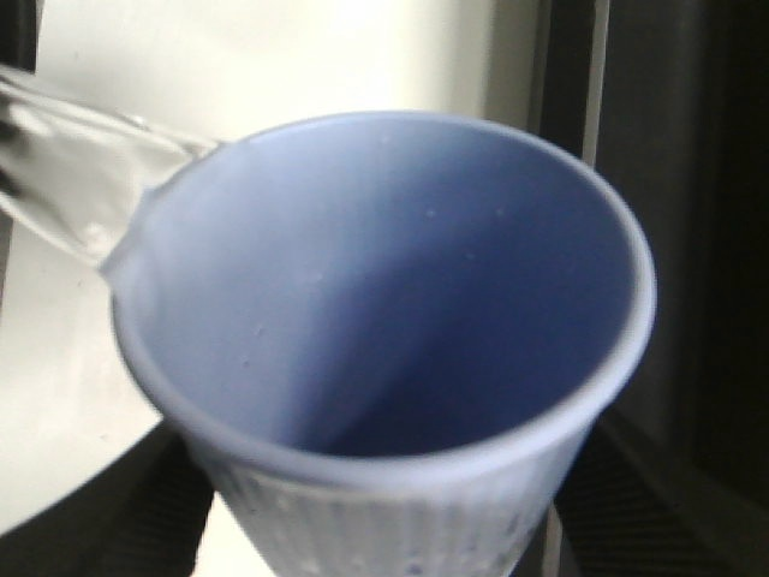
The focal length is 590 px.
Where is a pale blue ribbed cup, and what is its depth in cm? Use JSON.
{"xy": [382, 313], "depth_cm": 14.3}
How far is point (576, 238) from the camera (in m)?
0.102
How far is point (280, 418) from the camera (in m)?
0.139
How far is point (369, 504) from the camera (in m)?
0.066
